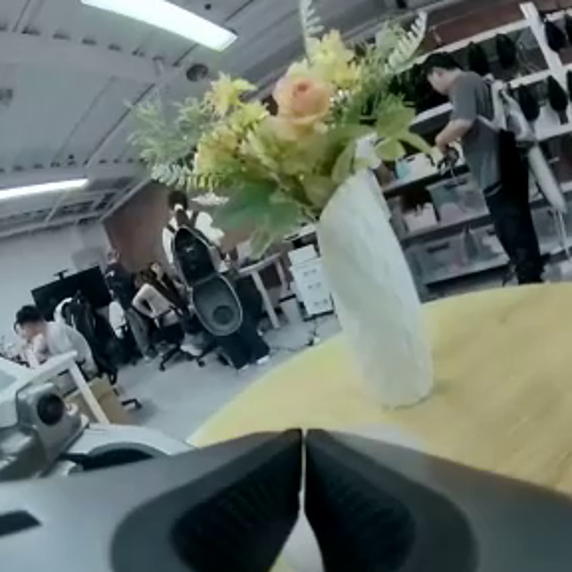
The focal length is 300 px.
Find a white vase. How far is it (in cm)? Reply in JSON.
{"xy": [370, 279], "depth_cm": 22.4}
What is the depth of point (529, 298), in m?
0.35
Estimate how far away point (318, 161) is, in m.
0.21
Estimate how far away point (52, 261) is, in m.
3.86
